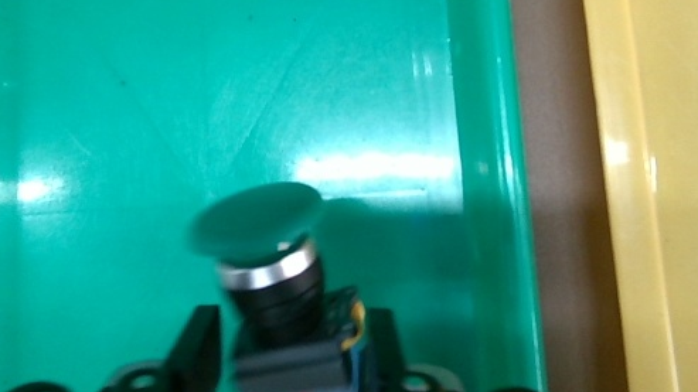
fingertips to the green tray seen at (88, 54) along approach axis: 10.0 cm
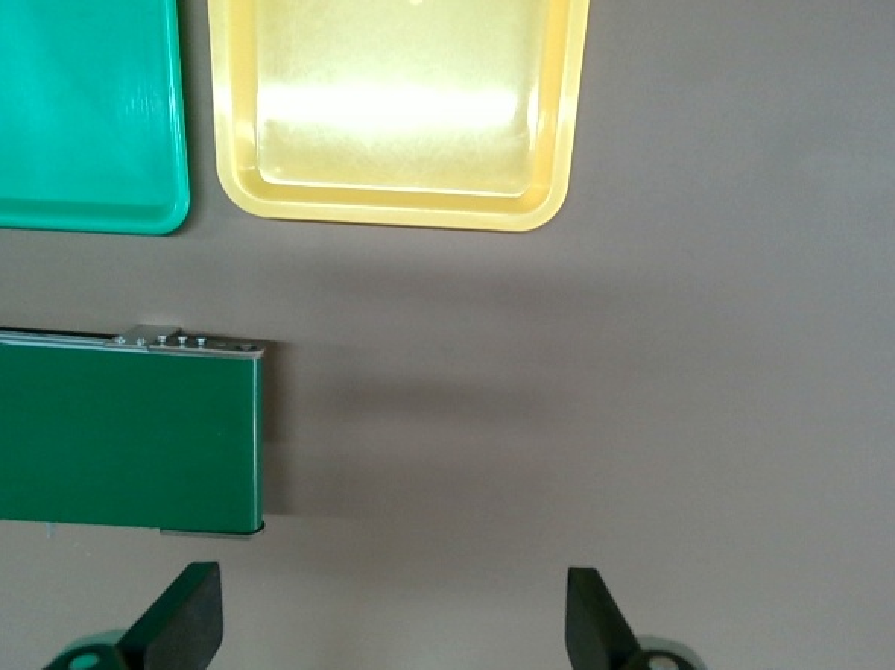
fingertips to the yellow tray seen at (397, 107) along approach axis: 31.7 cm
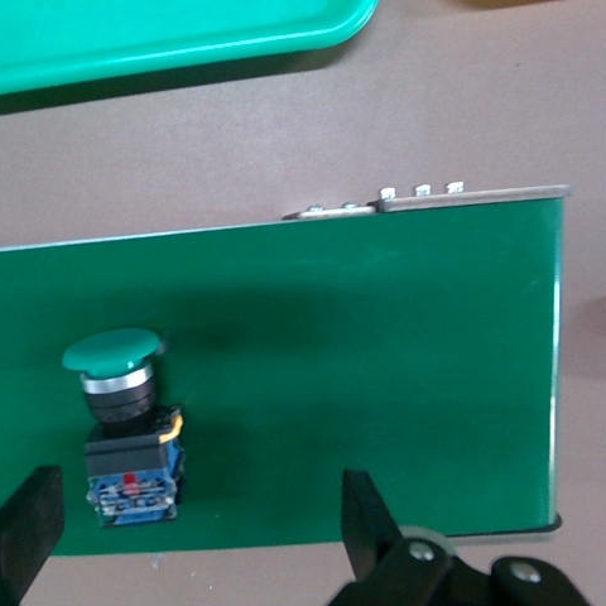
fingertips to the green tray seen at (109, 44) along approach axis: 11.6 cm
